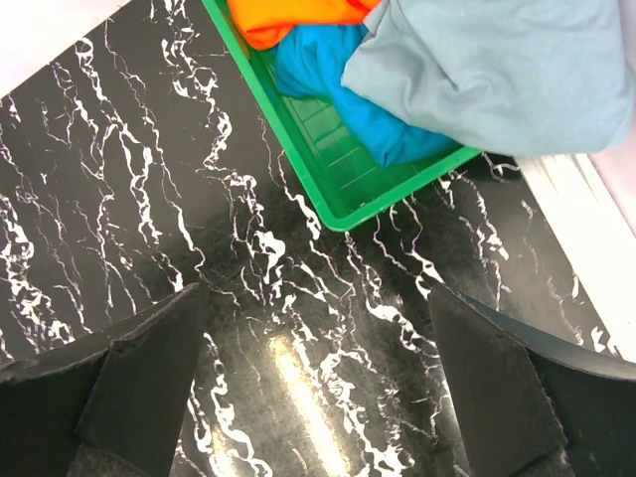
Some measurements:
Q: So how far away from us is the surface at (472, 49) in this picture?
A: approx. 28.7 centimetres
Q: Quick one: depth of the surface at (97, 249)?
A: approx. 48.5 centimetres
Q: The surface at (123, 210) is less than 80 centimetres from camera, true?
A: yes
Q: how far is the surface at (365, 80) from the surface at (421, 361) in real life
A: approx. 27.5 centimetres
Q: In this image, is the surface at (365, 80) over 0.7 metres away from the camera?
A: no
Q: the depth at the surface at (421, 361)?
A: approx. 39.0 centimetres
